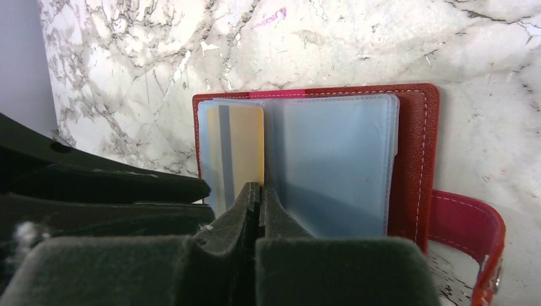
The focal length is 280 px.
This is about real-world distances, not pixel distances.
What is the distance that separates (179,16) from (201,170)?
0.12 m

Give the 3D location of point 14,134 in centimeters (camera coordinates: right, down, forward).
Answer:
(-11.9, -0.9, 12.7)

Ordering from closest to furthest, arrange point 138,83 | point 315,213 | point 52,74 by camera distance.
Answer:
point 315,213 < point 138,83 < point 52,74

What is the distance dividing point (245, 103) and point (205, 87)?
0.176 ft

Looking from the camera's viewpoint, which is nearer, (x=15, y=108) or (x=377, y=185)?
(x=377, y=185)

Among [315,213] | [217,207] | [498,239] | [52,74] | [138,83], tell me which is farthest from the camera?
[52,74]

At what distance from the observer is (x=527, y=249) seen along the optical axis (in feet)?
0.31

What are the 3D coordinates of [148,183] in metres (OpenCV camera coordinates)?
(-0.068, 0.016, 0.152)

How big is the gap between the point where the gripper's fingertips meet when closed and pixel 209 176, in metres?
0.06

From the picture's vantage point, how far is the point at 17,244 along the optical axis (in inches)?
4.10

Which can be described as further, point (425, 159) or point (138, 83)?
point (138, 83)

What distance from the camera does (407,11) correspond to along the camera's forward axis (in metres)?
0.10

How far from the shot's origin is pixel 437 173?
0.11m

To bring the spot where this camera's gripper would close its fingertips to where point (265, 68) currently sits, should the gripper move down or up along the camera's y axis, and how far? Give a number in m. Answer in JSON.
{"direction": "up", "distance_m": 0.068}

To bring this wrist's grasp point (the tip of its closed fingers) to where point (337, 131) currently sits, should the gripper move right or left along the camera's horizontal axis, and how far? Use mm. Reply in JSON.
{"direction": "right", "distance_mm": 34}

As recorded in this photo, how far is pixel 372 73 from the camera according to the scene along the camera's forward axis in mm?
118

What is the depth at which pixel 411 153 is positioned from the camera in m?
0.11

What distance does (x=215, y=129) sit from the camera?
0.584 ft

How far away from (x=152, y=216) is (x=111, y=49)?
24.0 centimetres

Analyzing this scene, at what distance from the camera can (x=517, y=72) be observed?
0.287 feet

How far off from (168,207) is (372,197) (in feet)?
0.33

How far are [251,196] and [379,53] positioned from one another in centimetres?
8.0

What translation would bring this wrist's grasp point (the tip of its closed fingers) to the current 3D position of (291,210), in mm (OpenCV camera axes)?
(16, 11, 1)

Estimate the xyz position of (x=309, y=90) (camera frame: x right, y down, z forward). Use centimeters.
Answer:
(1.9, -3.2, 13.9)

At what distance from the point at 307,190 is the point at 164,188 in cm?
8.1

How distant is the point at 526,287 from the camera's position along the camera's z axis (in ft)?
0.31

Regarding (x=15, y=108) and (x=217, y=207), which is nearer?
(x=217, y=207)
